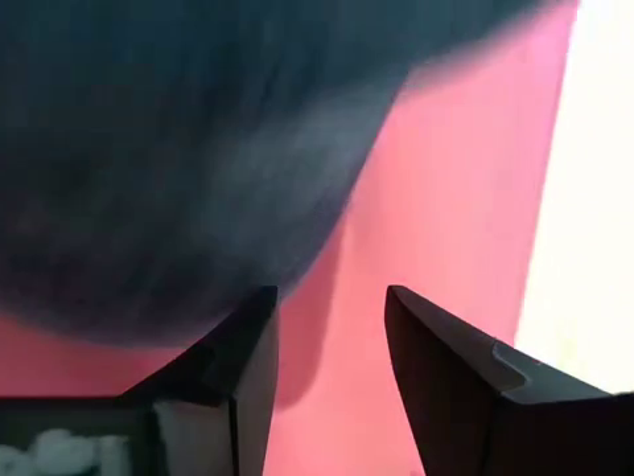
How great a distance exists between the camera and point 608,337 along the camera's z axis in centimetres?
22.2

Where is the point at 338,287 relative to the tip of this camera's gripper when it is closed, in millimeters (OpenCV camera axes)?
(1, -1, 41)

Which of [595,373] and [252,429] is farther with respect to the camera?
[595,373]

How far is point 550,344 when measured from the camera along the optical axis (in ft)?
0.67

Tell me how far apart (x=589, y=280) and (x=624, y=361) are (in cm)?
5.6

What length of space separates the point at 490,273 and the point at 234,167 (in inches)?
4.62

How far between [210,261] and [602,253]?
19.2cm

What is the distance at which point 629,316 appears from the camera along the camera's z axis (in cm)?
22.9

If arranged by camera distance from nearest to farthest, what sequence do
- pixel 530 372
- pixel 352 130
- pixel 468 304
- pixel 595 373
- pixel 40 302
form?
pixel 530 372 → pixel 40 302 → pixel 352 130 → pixel 468 304 → pixel 595 373

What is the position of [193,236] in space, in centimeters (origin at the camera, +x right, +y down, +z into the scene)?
(-3.6, -0.1, 12.3)

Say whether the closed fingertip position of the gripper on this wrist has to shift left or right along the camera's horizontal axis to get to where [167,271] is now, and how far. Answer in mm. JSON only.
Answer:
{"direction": "left", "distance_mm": 49}

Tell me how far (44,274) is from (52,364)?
2.6cm

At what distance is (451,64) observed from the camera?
163mm

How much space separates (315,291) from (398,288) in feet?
0.16

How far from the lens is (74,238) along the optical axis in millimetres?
110

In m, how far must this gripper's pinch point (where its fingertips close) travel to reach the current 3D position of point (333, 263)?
0.04

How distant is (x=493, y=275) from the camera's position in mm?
183

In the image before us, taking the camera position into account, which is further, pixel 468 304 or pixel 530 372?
pixel 468 304

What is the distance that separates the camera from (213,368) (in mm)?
64

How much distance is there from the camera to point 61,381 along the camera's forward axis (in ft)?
0.38

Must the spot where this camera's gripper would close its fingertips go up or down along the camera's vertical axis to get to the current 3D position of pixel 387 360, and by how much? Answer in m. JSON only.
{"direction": "down", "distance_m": 0.027}

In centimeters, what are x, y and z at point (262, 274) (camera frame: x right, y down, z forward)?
(-1.7, 1.1, 13.5)

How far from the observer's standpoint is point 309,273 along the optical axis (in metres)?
0.15

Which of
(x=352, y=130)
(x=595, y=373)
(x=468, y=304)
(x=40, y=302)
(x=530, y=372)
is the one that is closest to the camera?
(x=530, y=372)

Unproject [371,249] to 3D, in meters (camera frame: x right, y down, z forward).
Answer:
(0.019, 0.004, 0.155)

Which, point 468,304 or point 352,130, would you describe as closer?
point 352,130
